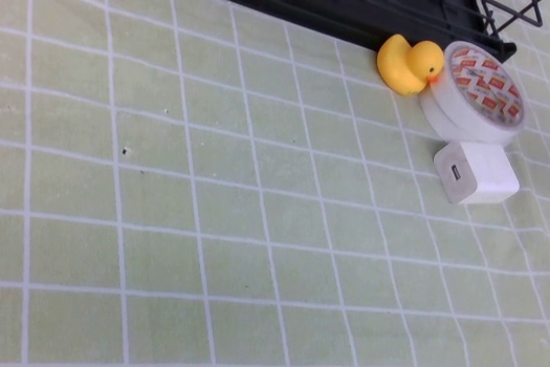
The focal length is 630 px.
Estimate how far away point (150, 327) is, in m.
0.330
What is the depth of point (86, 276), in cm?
32.6
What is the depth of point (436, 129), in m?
0.532
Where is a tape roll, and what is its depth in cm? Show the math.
Position in the image: (477, 94)
Edges: (446, 47), (503, 143)
Apparent span = sqrt((503 - 446)**2 + (143 - 47)**2) = 112 px
True span ~ 9.3 cm
Distance = focal length * true span / apparent span = 630 * 9.3 / 112 = 52.3 cm
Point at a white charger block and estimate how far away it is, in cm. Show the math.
Position in the image: (477, 175)
Edges: (438, 172), (513, 172)
Apparent span = 513 - 438 = 75 px
True span ~ 6.1 cm
Distance = focal length * true span / apparent span = 630 * 6.1 / 75 = 51.2 cm
